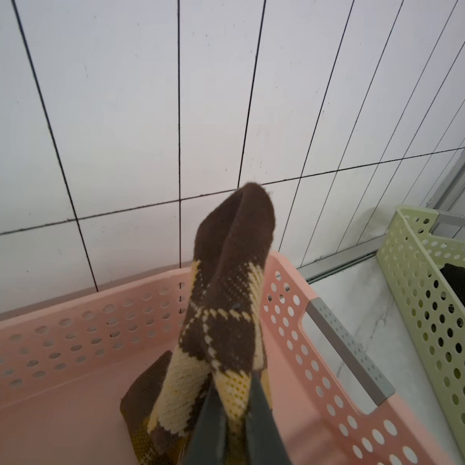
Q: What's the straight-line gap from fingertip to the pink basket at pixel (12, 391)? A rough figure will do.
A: ~8 inches.
